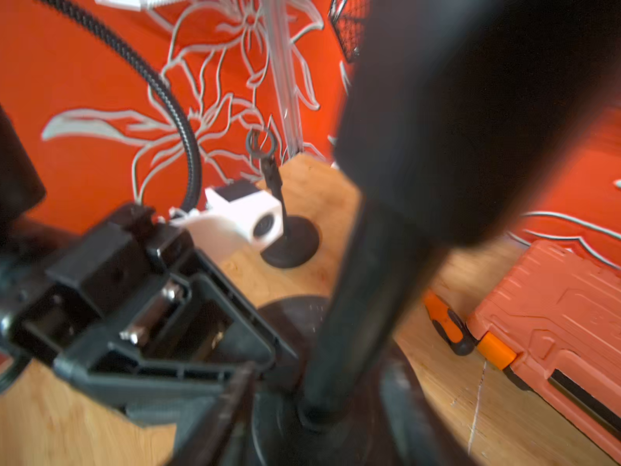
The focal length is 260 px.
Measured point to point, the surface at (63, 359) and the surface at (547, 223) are 584 mm apart.
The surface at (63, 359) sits 106 mm from the camera.
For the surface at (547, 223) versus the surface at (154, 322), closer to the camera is the surface at (154, 322).
